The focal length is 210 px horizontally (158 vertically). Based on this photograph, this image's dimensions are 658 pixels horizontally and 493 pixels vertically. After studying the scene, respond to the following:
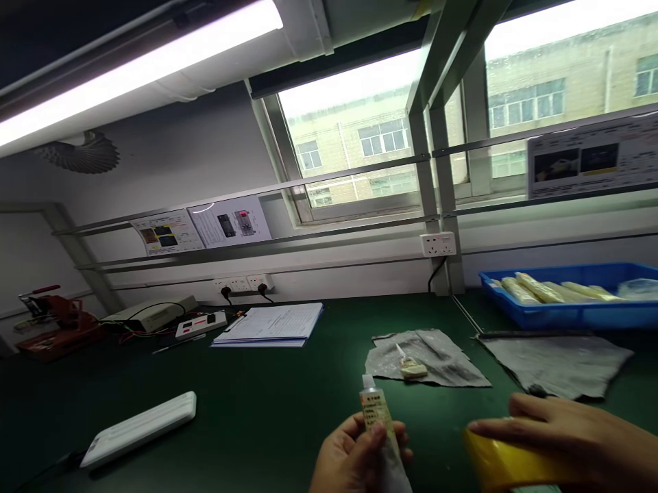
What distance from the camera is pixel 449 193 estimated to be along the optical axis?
0.601 m

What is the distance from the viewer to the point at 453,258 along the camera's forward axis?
2.120 ft

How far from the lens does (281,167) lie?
0.806 meters

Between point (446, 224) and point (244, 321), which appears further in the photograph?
point (244, 321)

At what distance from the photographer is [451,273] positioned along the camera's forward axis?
0.685 m

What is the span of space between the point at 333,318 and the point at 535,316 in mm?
778

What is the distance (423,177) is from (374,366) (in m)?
0.636

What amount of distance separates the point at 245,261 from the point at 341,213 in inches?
18.61

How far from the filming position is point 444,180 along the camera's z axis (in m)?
0.590

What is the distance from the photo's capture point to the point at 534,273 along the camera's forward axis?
0.597m

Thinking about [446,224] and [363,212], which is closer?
[446,224]

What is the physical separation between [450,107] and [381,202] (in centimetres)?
43.1

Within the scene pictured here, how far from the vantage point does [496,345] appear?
439 millimetres

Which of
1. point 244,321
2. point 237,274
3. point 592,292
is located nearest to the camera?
point 592,292

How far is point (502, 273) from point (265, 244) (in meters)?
0.791

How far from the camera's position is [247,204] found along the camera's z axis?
0.748 metres

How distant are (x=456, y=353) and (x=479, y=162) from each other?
2.335 ft

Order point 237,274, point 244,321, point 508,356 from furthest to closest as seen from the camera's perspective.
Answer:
point 237,274 → point 244,321 → point 508,356

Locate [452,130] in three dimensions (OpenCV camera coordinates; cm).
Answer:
(41.9, -51.9, 71.2)

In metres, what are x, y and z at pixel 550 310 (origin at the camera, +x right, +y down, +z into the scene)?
(0.464, 0.178, 0.429)

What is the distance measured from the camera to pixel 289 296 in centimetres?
90.9

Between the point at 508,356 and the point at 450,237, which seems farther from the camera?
the point at 450,237

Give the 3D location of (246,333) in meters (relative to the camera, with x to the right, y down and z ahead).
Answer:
(-0.256, 0.360, 0.674)
